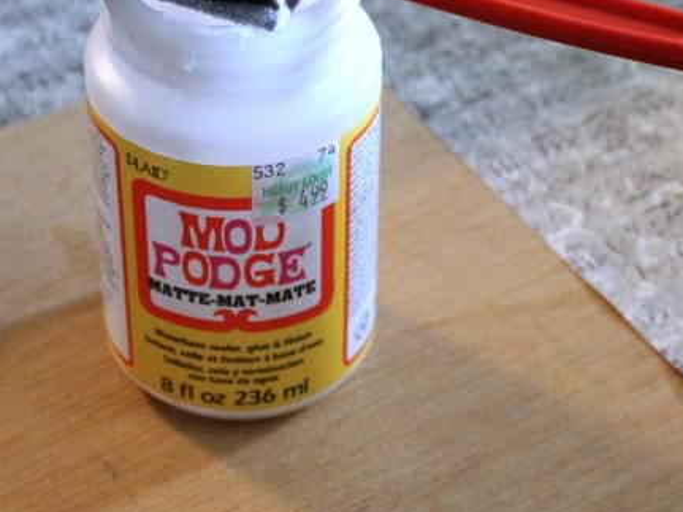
What's the depth of pixel (118, 129) in this frame in cm? Leave out the unit. -> 61.6
So how far away from us is pixel (183, 500) in this picture in cm? Leave out the unit. -> 65.9
distance from camera to the red plastic brush handle at (569, 15) in cm? Leave out the unit. -> 60.2
